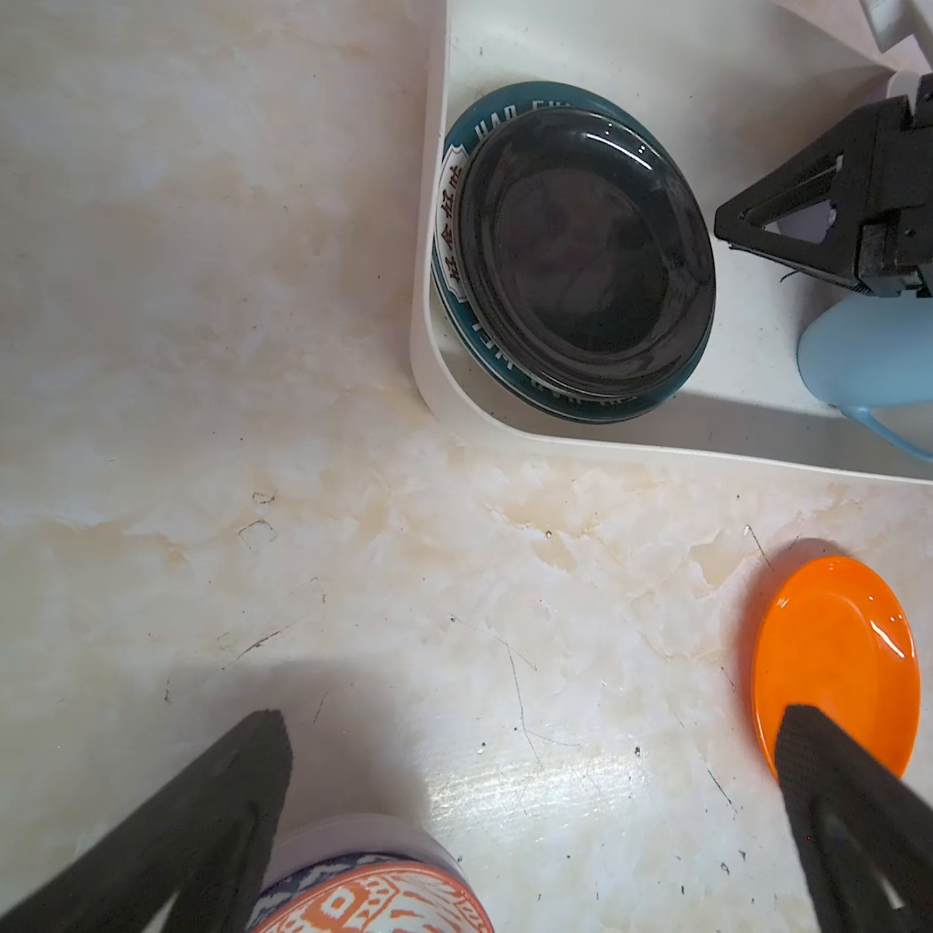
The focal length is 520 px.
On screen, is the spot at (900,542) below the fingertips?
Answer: No.
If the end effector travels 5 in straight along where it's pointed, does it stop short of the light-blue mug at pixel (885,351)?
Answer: Yes
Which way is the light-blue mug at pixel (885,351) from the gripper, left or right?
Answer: Right for the light-blue mug at pixel (885,351).
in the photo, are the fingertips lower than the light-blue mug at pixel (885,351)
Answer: Yes.
